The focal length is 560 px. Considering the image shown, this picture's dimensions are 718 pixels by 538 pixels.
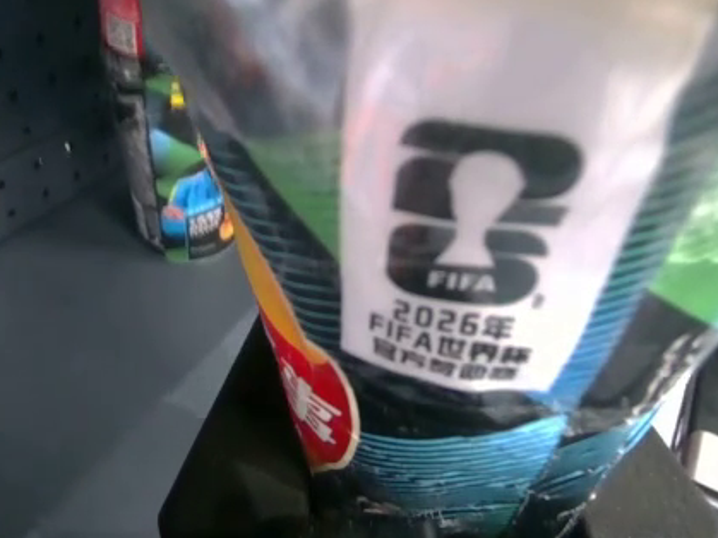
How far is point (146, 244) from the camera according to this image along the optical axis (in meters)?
0.37

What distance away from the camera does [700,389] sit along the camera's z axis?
1.607 feet

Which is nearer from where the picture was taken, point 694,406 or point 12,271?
point 12,271

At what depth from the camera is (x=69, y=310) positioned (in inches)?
12.78

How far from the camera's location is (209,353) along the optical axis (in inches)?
13.05

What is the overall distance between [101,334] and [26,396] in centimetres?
4.9

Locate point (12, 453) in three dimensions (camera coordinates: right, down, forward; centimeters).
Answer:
(-16.6, 8.8, 27.1)

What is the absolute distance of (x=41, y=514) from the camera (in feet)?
0.84

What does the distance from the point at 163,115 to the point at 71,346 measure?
0.462ft

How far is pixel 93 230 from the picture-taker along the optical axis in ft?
1.20

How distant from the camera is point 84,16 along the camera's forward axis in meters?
0.33

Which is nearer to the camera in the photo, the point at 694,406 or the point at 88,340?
the point at 88,340

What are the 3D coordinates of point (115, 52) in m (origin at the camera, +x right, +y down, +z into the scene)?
(-0.102, -0.091, 0.240)

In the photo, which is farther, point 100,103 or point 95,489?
point 100,103

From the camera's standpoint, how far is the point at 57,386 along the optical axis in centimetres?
29.6

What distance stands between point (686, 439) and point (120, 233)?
1.510 ft

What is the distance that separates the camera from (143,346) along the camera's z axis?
32.3cm

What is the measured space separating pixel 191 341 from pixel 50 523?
0.11m

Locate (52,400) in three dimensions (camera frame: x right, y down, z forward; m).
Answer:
(-0.157, 0.067, 0.291)

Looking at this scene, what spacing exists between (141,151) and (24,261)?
12.3cm
